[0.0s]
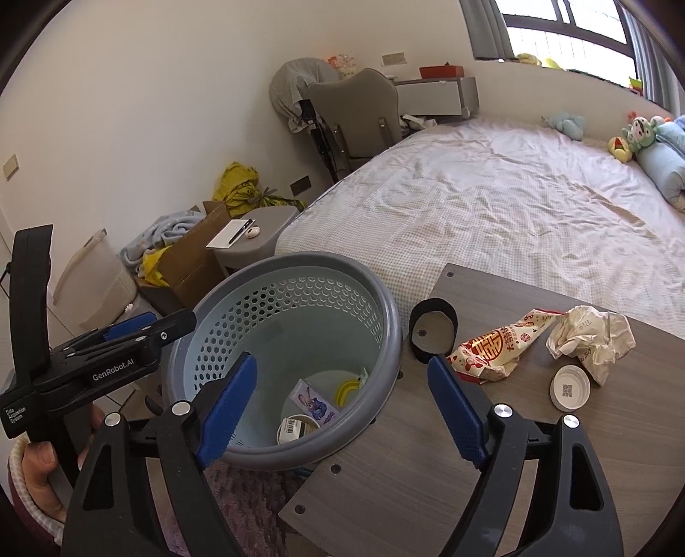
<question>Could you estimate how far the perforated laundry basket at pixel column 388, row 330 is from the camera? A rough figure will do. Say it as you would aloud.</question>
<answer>Twenty-two centimetres</answer>
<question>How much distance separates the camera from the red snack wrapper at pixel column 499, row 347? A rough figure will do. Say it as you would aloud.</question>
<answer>Nineteen centimetres</answer>
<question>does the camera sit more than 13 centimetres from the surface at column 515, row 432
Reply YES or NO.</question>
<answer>NO</answer>
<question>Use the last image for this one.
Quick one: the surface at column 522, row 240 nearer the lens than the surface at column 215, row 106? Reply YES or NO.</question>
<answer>YES</answer>
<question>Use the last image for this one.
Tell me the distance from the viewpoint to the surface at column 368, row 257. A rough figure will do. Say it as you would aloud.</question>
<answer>Fifty centimetres</answer>
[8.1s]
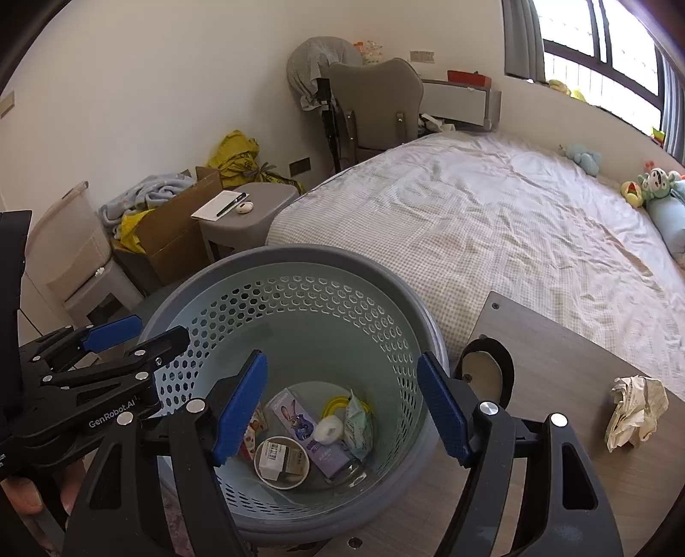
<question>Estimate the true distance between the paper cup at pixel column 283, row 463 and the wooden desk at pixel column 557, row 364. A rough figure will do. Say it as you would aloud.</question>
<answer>Thirty-two centimetres</answer>
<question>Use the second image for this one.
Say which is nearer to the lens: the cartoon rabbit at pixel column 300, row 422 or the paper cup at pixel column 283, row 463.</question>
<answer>The paper cup</answer>
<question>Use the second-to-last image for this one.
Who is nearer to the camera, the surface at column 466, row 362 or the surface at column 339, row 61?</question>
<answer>The surface at column 466, row 362</answer>
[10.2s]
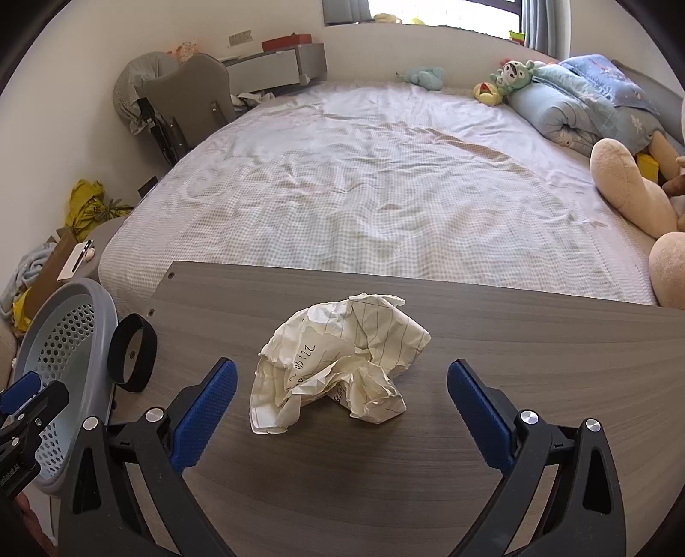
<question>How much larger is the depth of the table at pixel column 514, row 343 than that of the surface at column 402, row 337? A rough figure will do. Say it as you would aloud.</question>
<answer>Three centimetres</answer>
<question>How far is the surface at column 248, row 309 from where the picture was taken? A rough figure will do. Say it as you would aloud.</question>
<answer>Eighteen centimetres</answer>
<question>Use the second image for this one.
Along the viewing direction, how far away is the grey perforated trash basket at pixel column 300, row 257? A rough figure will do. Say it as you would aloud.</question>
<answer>Twenty-seven centimetres</answer>
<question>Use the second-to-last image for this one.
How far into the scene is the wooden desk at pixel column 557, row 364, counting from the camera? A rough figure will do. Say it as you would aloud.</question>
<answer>Seventeen centimetres</answer>
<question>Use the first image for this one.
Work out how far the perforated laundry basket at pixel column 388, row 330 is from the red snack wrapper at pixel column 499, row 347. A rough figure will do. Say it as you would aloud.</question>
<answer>Ten centimetres</answer>
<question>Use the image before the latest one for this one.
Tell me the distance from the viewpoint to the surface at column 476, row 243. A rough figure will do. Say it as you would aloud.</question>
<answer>Forty-four centimetres</answer>
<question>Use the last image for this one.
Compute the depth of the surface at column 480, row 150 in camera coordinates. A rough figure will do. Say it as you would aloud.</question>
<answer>Fifty-two centimetres</answer>
